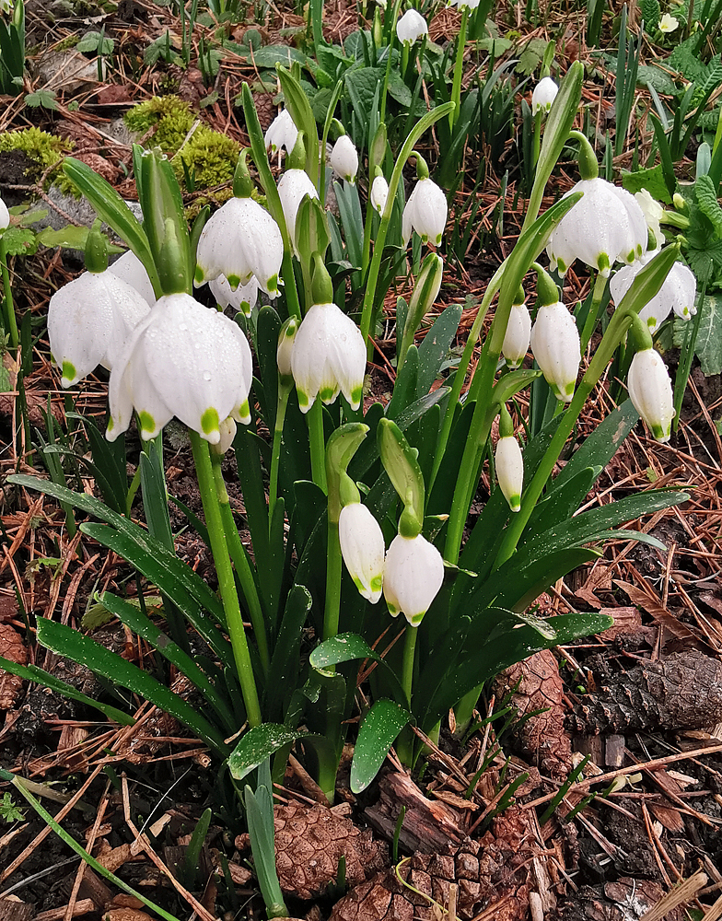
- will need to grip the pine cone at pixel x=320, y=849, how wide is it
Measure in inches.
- Around 1 in, I'd say.
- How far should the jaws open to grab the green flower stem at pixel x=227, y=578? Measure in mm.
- It's about 3 mm across.
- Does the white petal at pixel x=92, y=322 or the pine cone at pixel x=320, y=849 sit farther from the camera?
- That would be the pine cone.
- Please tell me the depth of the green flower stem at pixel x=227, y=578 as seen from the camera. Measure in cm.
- Its depth is about 28 cm.
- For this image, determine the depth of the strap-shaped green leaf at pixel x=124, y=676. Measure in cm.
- It's 29 cm away.
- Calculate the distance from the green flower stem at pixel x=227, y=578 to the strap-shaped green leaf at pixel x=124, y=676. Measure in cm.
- About 4 cm apart.
